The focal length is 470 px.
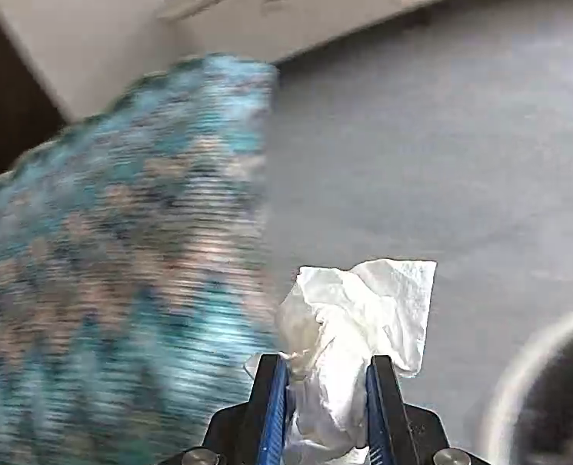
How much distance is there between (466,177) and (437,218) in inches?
4.77

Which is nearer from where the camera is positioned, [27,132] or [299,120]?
[299,120]

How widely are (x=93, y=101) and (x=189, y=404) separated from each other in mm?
1808

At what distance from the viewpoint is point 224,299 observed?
8.93 inches

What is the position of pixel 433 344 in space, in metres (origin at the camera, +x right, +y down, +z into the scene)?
(0.212, 0.163, 0.652)

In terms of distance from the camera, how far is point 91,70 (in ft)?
5.36

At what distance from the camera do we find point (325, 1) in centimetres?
129.7

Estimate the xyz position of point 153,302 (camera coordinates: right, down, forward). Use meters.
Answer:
(-0.068, 0.035, 0.235)

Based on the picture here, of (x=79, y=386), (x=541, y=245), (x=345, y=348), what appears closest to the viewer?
(x=345, y=348)

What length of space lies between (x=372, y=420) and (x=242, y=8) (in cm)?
138.6

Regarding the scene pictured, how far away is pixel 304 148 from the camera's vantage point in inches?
46.38

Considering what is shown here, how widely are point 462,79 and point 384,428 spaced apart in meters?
1.20

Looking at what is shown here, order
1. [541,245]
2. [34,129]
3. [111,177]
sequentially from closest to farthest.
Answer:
1. [111,177]
2. [541,245]
3. [34,129]

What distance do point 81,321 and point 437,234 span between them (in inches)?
26.25

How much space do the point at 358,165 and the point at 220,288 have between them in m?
0.84

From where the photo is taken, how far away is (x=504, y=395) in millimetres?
316

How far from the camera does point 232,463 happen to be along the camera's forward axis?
0.251 ft

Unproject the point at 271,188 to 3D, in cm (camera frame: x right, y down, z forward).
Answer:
(-3.5, -10.3, 111.5)

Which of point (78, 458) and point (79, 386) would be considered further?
point (79, 386)

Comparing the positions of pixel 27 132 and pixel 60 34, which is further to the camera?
pixel 27 132

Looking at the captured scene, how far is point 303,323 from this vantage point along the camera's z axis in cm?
12.2

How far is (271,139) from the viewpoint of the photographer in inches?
50.33

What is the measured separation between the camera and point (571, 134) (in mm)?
825
